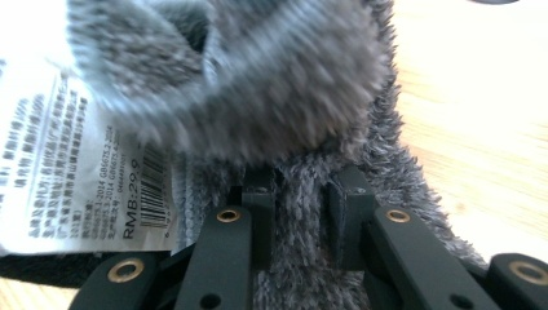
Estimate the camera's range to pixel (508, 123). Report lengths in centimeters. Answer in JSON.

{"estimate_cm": 14.2}

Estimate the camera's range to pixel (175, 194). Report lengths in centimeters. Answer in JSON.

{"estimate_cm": 9.6}

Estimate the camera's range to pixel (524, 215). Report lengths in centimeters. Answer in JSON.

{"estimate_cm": 12.2}

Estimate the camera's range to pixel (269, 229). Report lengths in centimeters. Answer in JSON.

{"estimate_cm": 7.5}

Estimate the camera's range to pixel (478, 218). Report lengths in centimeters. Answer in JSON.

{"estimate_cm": 12.5}

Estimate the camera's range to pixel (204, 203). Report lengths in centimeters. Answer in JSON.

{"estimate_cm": 9.4}

